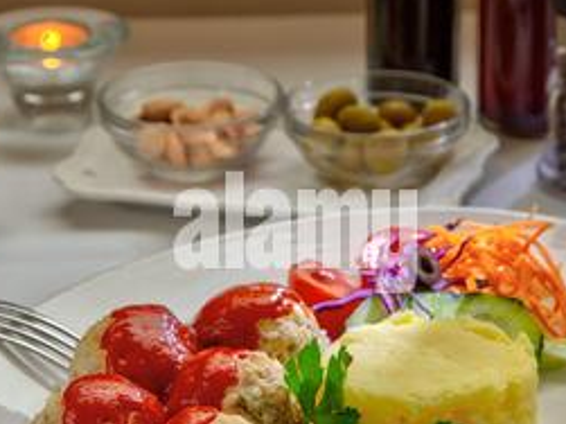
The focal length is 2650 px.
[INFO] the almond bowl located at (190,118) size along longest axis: 0.1m.
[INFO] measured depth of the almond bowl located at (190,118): 1.4m.
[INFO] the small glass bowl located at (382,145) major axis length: 0.1m.
